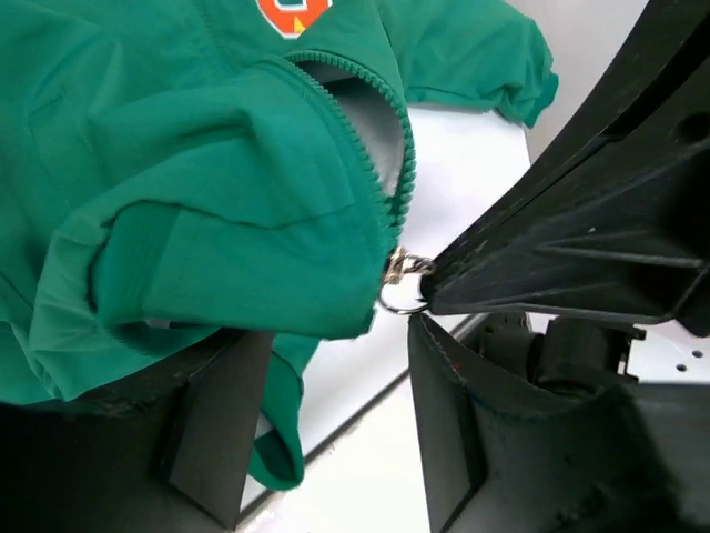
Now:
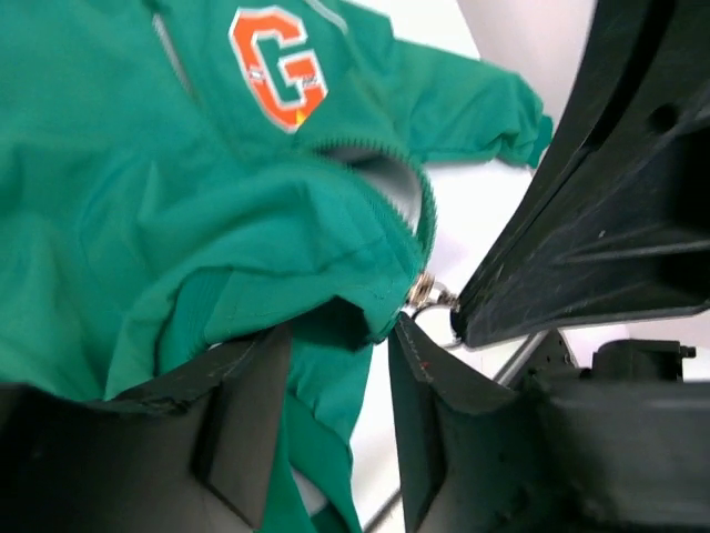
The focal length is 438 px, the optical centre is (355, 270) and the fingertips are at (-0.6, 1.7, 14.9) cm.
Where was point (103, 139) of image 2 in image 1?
[64, 6]
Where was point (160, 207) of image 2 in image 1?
[117, 101]
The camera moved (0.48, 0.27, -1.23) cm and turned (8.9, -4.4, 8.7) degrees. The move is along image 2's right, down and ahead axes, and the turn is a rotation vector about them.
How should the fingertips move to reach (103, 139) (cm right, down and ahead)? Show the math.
Same point in image 1: (64, 6)
Lens distortion: small
With the camera's turn undone = (64, 6) rotated by (-8.9, 4.4, -8.7) degrees = (100, 139)
Shift in x = 100 - 103 = -3 px, too small to triangulate
Depth by eye ≈ 24.7 cm
Right of the camera ≈ -14.4 cm
Down from the camera ≈ -7.5 cm
Offset = (right, down, depth) - fingertips = (-14.4, -7.5, 24.7) - (-0.6, 1.7, 14.9) = (-13.8, -9.2, 9.8) cm
Between the fingers? no
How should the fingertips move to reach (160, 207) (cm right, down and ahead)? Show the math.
Same point in image 1: (117, 101)
Lens distortion: small
With the camera's turn undone = (117, 101) rotated by (-8.9, 4.4, -8.7) degrees = (151, 212)
Shift in x = 151 - 160 = -9 px, too small to triangulate
Depth by eye ≈ 24.5 cm
Right of the camera = (x - centre x) · depth / focal length = (160 - 355) · 24.5 / 438 = -10.9 cm
Down from the camera = (y - centre y) · depth / focal length = (207 - 270) · 24.5 / 438 = -3.5 cm
Offset = (right, down, depth) - fingertips = (-10.9, -3.5, 24.5) - (-0.6, 1.7, 14.9) = (-10.3, -5.2, 9.6) cm
Between the fingers? no
